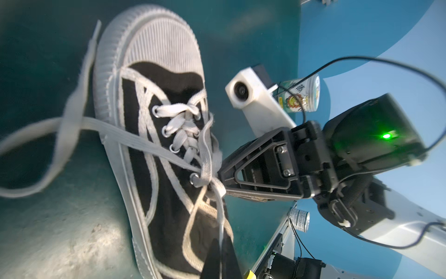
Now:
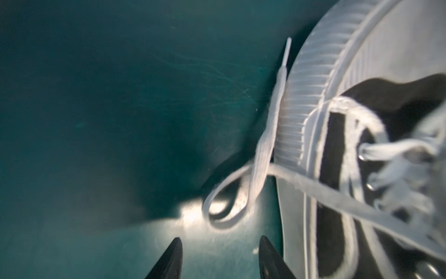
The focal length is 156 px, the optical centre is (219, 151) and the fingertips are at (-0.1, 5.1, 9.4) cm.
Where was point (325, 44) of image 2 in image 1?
[113, 30]
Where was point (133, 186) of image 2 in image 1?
out of view
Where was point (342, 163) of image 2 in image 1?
[139, 116]
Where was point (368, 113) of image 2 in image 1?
[152, 84]
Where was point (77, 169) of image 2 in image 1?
out of view
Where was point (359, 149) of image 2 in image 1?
[152, 109]
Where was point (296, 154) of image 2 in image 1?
[106, 112]
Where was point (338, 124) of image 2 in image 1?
[130, 88]
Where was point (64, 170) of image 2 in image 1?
out of view
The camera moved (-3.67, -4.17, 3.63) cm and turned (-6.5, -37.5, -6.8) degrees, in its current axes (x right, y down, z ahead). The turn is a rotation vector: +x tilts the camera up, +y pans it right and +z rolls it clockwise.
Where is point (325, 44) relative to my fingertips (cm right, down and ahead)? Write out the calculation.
Same point in image 1: (113, 30)
Lens distortion: small
With the camera's turn undone = (113, 30) rotated by (6.5, 37.5, 6.8) degrees = (238, 17)
Parallax in x = 238 - 325 = -87 px
Pixels from centre = 238 - 219 = 19 px
Depth = (focal length · move right - pixels from centre · move ahead) / parallax = (156 · (-3.67) - 19 · 3.63) / (-87) = (-572.52 - 68.97) / (-87) = -641.49 / (-87) = 7.4 cm
Right of the camera ≈ 5.0 cm
Down from the camera ≈ -4.8 cm
Offset = (right, down, depth) - fingertips = (5.0, -4.8, 7.4) - (-0.1, 5.1, 9.4) = (5.1, -9.9, -2.0) cm
Is that point where the fingertips would close? no
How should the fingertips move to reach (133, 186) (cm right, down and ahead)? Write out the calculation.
Same point in image 1: out of view, so can't triangulate
Depth by eye ≈ 9.6 cm
Right of the camera ≈ -5.3 cm
Down from the camera ≈ 2.0 cm
Offset = (right, down, depth) - fingertips = (-5.3, 2.0, 9.6) - (-0.1, 5.1, 9.4) = (-5.2, -3.1, 0.2) cm
Is that point where the fingertips would close? no
